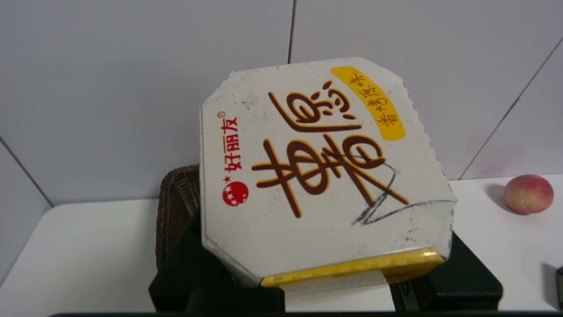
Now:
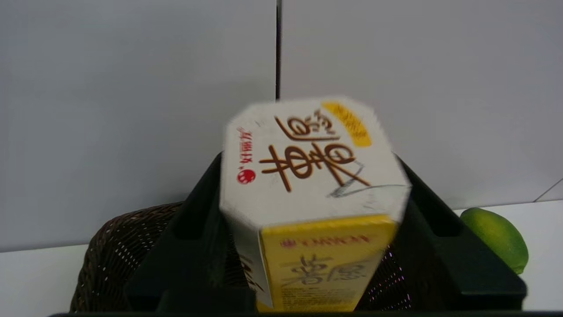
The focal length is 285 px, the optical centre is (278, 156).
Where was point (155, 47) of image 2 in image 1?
[220, 62]
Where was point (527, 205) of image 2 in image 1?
[456, 183]
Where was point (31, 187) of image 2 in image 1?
[117, 152]
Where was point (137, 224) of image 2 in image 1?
[190, 177]
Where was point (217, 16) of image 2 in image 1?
[257, 46]
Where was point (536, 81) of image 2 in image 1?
[441, 91]
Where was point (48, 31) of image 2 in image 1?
[165, 51]
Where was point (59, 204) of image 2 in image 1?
[130, 167]
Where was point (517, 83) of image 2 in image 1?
[431, 92]
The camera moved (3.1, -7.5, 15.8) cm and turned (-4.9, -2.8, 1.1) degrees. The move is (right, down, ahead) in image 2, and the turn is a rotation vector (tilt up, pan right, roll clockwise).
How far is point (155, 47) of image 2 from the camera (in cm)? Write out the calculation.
In image 1: (220, 62)
Lens distortion: small
Without the rotation = (220, 62) rotated by (4.9, 2.8, -1.1) degrees = (231, 36)
Disparity in x = 231 − 155 = 76 px
Pixels from centre = 231 − 278 = -47 px
Depth = (focal length × move right − pixels from centre × move ahead) / disparity = (285 × 3.1 − (-47) × 15.8) / 76 = (883.5 − (-742.6)) / 76 = 1626.1 / 76 = 21.4 cm
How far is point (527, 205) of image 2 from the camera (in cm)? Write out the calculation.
In image 1: (456, 183)
Lens distortion: small
Without the rotation = (456, 183) rotated by (4.9, 2.8, -1.1) degrees = (475, 155)
Disparity in x = 475 − 527 = -52 px
Pixels from centre = 475 − 278 = 197 px
Depth = (focal length × move right − pixels from centre × move ahead) / disparity = (285 × 3.1 − 197 × 15.8) / (-52) = (883.5 − 3112.6) / (-52) = -2229.1 / (-52) = 42.9 cm
